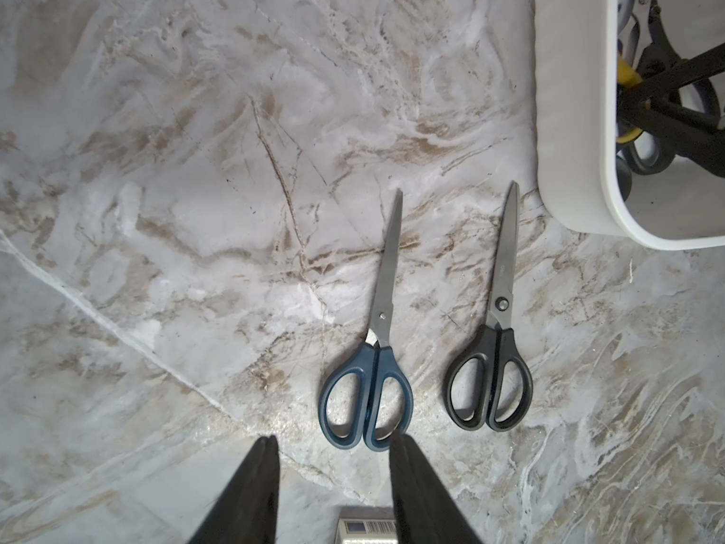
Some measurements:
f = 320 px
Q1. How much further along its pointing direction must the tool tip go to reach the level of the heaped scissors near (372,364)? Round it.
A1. around 4 in

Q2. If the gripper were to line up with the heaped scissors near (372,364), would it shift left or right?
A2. right

